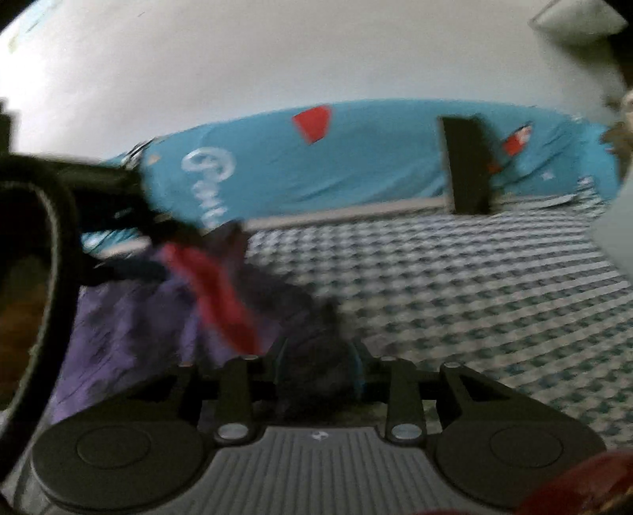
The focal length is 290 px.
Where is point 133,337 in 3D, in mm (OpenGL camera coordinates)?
(-171, -57, -229)

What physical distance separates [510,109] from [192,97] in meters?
0.592

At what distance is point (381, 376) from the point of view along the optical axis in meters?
0.092

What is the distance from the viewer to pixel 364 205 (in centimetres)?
43.6

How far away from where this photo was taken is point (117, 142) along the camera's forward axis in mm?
490

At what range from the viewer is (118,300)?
256mm

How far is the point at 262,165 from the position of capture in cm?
43.4

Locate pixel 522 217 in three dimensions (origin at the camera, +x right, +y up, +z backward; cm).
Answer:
(31.6, 8.9, -37.2)

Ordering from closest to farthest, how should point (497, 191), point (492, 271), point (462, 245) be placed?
1. point (492, 271)
2. point (462, 245)
3. point (497, 191)

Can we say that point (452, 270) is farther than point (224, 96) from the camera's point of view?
No

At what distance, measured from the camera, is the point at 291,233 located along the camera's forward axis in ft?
1.354

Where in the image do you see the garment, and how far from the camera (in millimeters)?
[131, 317], 245 millimeters

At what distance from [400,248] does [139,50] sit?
0.624m

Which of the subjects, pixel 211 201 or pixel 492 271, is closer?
pixel 492 271

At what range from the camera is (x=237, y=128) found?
422 millimetres

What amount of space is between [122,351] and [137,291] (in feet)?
0.236

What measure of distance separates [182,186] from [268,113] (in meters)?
0.188

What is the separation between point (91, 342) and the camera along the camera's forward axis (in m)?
0.223
